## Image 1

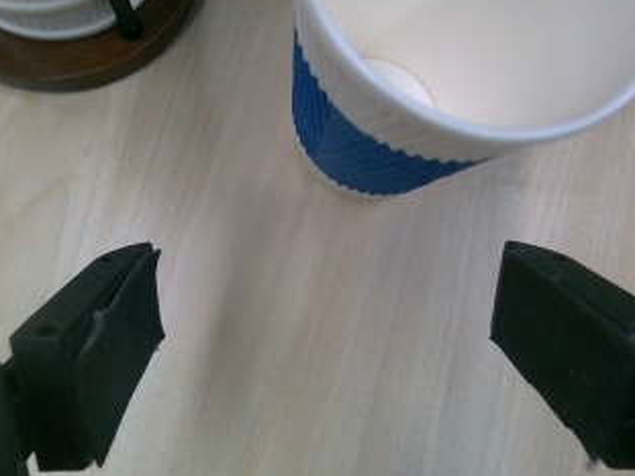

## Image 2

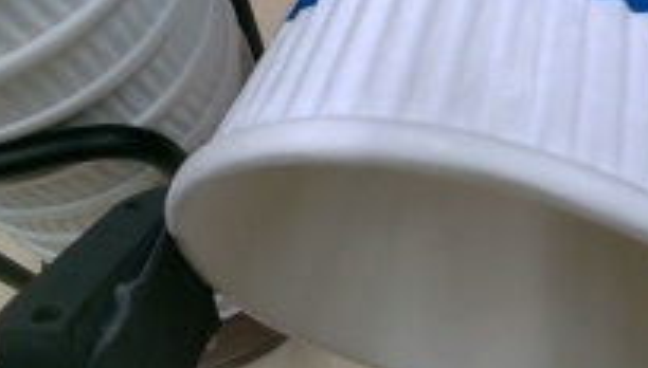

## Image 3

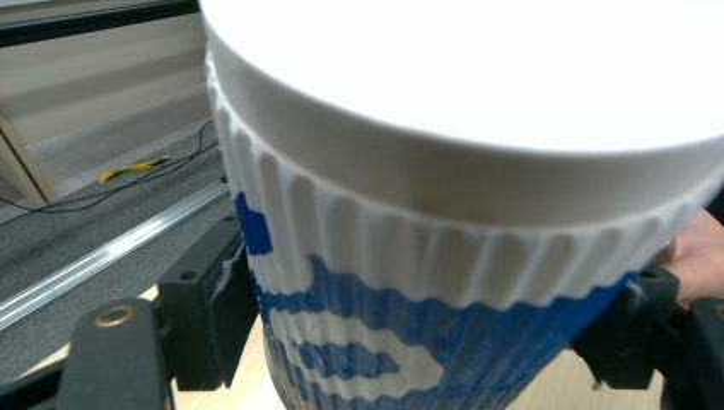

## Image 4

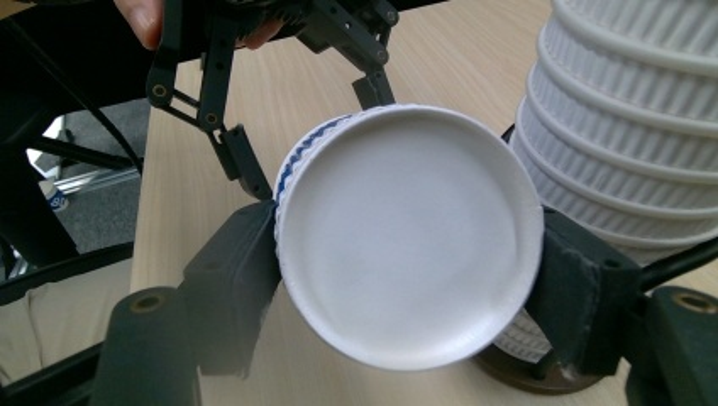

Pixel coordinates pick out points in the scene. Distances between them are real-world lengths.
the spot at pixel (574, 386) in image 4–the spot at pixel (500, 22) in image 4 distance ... 448mm.
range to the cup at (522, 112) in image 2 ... 48mm.
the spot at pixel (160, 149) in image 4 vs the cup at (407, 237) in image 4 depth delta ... 300mm.
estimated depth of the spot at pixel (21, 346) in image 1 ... 58mm.
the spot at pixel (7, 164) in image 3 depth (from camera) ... 1252mm.
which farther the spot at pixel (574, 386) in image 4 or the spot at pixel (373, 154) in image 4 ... The spot at pixel (574, 386) in image 4.
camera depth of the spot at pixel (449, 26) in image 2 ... 53mm.
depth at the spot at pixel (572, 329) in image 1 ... 75mm.
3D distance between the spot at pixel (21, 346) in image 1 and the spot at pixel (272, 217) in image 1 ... 111mm.
